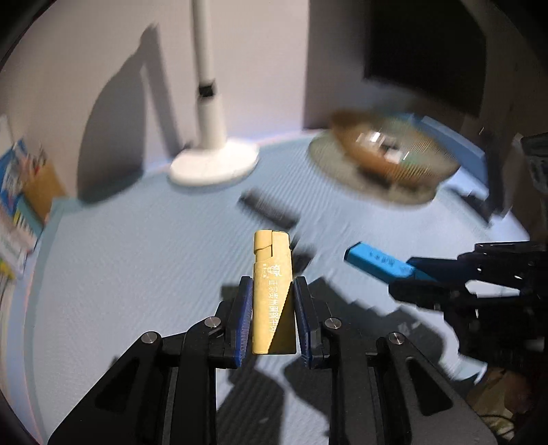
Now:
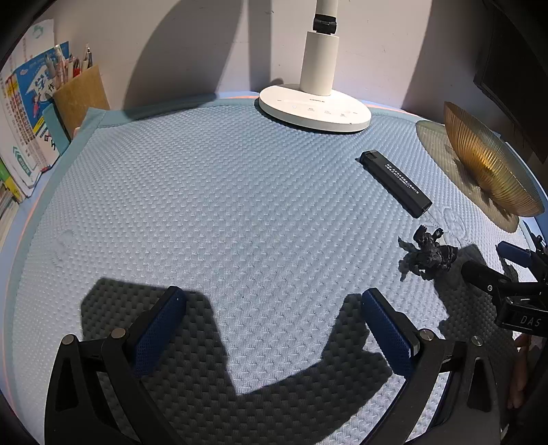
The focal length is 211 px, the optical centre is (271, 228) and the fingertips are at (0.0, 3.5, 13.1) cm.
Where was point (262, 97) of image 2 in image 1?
[173, 167]
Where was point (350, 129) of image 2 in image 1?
[238, 175]
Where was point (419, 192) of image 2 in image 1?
[282, 218]
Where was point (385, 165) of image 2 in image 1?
[258, 200]
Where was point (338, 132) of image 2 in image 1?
[230, 180]
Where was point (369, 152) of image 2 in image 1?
[245, 193]
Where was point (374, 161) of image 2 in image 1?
[249, 200]
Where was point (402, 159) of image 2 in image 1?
[283, 186]
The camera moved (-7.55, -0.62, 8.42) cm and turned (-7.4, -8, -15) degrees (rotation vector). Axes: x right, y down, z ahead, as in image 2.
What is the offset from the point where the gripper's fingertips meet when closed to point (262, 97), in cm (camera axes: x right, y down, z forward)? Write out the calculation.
Match in image 1: (173, 167)
Lens distortion: too large to triangulate
Estimated depth: about 23.5 cm
Right of the camera: about -1.2 cm
Down from the camera: about -17.0 cm
From the fingertips = (right, down, depth) - fingertips = (-1.2, -17.0, 23.5) - (0.0, 3.5, 13.1) = (-1.2, -20.5, 10.4) cm
Is that point where the fingertips would close? no
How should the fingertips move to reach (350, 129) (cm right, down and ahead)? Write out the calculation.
Match in image 1: (238, 175)
Lens distortion: too large to triangulate
Estimated depth: about 21.2 cm
Right of the camera: about 9.0 cm
Down from the camera: about -11.4 cm
From the fingertips = (right, down, depth) - fingertips = (9.0, -11.4, 21.2) - (0.0, 3.5, 13.1) = (9.0, -14.9, 8.1) cm
Is that point where the fingertips would close? no
